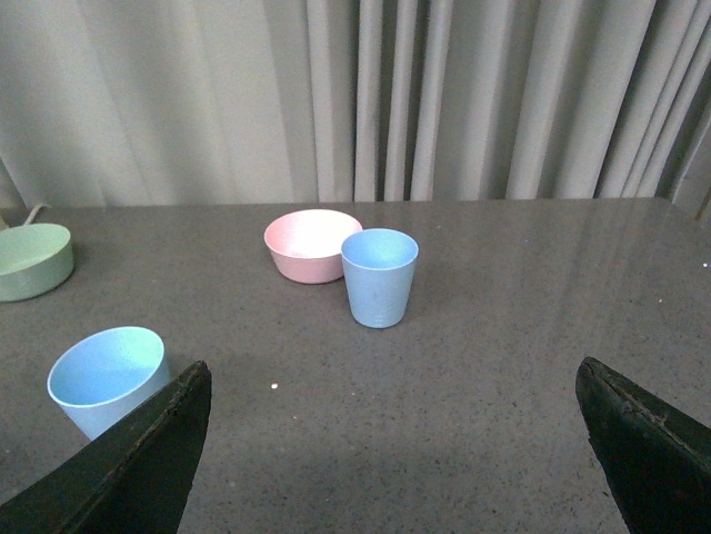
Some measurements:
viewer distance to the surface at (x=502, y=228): 24.9 inches
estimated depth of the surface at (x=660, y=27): 21.9 inches
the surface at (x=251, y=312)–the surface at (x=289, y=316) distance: 1.7 inches
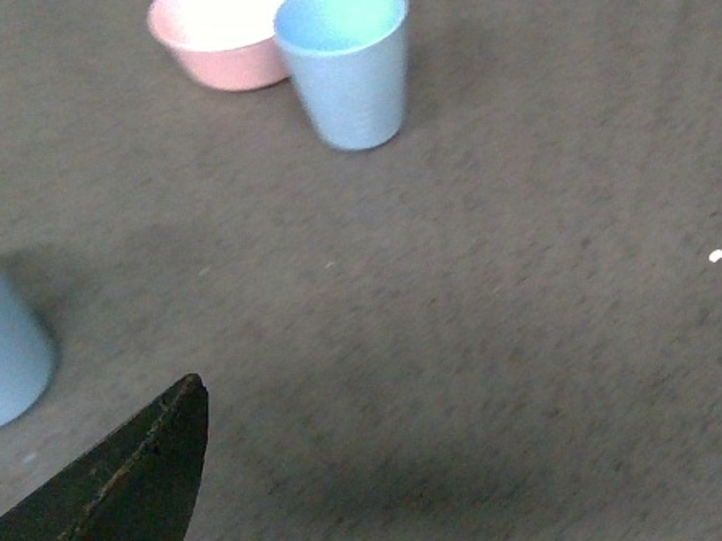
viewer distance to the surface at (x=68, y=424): 12.5 inches
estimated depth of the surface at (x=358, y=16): 15.1 inches
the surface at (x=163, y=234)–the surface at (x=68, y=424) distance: 4.6 inches
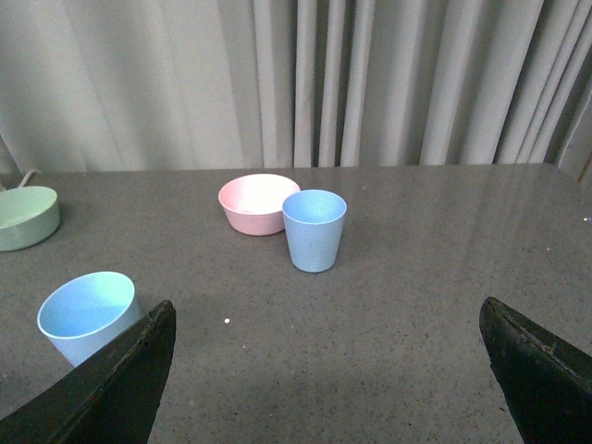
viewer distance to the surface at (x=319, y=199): 18.4 inches
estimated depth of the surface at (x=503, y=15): 22.4 inches
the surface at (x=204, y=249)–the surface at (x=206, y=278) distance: 2.4 inches
